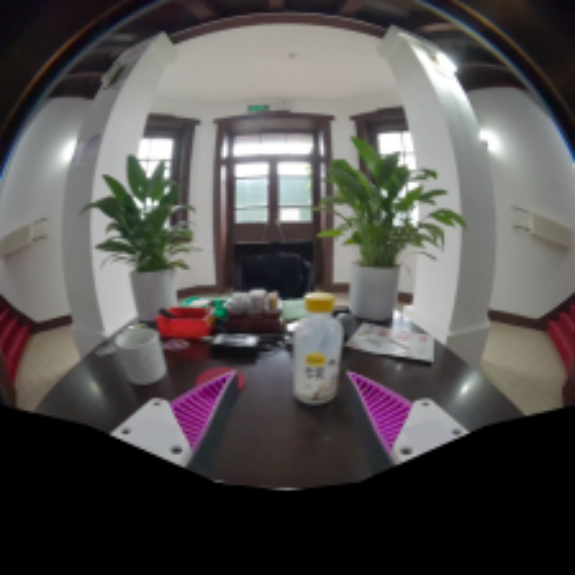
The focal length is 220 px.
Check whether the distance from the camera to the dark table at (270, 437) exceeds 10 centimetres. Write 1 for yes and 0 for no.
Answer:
1
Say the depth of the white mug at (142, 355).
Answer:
Somewhere near 32.7 centimetres.
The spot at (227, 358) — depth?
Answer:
Estimated at 46.0 centimetres.
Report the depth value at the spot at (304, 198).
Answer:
Close to 464.9 centimetres.
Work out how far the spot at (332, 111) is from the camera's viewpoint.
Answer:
366.8 centimetres from the camera.
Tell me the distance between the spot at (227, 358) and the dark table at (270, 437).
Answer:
It comes to 23.9 centimetres.
